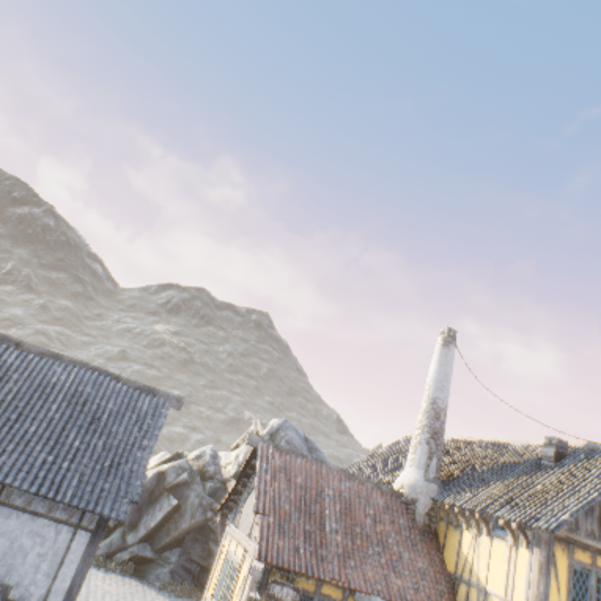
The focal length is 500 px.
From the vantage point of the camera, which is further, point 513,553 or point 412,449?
point 412,449

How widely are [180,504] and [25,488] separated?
1153 centimetres

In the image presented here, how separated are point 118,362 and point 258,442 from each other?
224 ft

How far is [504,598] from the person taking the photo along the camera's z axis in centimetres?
1495

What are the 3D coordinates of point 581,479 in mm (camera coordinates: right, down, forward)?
(8089, 4986, 15391)

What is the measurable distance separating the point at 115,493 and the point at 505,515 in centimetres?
1054

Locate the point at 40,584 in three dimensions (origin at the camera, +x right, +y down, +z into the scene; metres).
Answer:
(-6.06, 6.45, 12.83)

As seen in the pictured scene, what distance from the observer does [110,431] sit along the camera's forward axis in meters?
14.3

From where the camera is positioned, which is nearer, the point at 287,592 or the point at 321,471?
the point at 287,592

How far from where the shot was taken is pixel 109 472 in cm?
1348

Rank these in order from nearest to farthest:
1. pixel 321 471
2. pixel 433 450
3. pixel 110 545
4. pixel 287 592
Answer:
pixel 287 592 < pixel 321 471 < pixel 433 450 < pixel 110 545

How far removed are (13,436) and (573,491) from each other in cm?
1488

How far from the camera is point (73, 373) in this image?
49.2 feet

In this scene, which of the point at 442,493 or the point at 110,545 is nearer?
the point at 442,493

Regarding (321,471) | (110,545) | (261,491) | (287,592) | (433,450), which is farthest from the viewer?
(110,545)

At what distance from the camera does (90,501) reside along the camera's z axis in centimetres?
1276

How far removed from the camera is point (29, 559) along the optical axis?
12.8 metres

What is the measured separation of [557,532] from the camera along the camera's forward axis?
1359 cm

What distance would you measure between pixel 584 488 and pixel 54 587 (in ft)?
45.4

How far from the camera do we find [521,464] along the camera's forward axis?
1811cm

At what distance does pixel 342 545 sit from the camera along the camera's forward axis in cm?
1594

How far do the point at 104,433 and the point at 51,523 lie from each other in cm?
224

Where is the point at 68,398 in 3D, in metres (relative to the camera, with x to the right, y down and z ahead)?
(-6.35, 2.56, 14.34)
